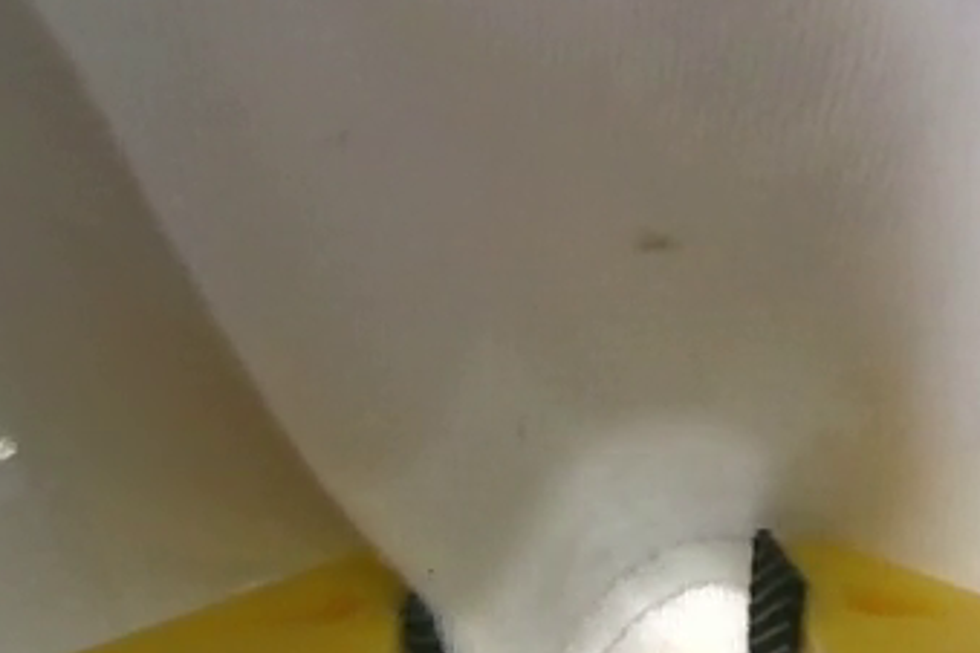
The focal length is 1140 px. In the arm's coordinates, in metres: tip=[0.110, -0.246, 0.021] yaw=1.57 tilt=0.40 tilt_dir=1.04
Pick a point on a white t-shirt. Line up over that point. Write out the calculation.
White t-shirt: at (672, 62)
Spot straight below the gripper: (604, 597)
Gap right in the picture ≈ 0.006 m
Gap up in the picture ≈ 0.049 m
Picture right, in the arm's axes = (cos(yaw), sin(yaw)) = (cos(1.57), sin(1.57)) = (0.001, 1.000)
Picture up, in the arm's axes = (-sin(yaw), cos(yaw)) = (-1.000, 0.001)
Move = gap right * picture right + gap up * picture up = 0.006 * (0.001, 1.000) + 0.049 * (-1.000, 0.001) = (-0.049, 0.006) m
New position = tip + move = (0.110, -0.246) + (-0.049, 0.006) = (0.061, -0.240) m
Length of the move = sqrt((-0.049)^2 + 0.006^2) = 0.049 m
Lined up already (within 0.02 m)? 0.049 >= 0.02, so no
